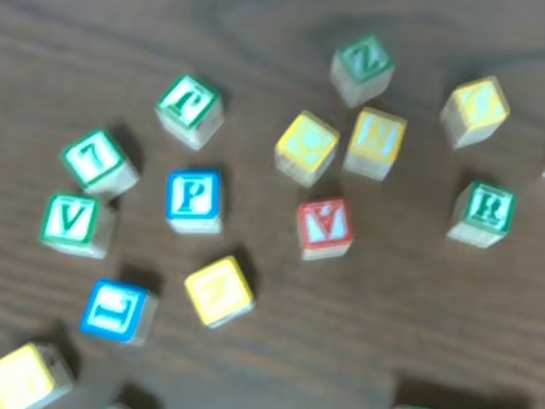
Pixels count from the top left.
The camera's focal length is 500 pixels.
> If a plate must go to the right of both the yellow-edged cube at (377, 135) and the green-topped cube at (190, 101) in the image, which one must it go beside, the yellow-edged cube at (377, 135) or the green-topped cube at (190, 101)?
1. the yellow-edged cube
2. the green-topped cube
1
> To push the green-topped cube at (190, 101) closer to the yellow-edged cube at (377, 135), which way in the camera image should the gripper shove it, right or left?
1. left
2. right
2
